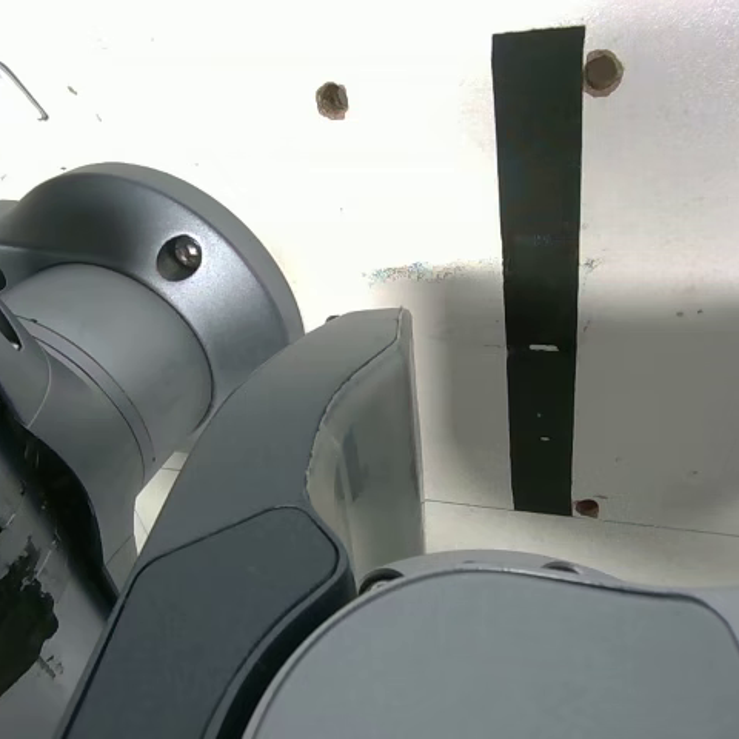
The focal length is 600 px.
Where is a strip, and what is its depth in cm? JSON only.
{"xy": [536, 62], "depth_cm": 13.3}
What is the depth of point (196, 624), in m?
0.06
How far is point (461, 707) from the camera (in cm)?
5.0
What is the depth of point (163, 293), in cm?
17.0
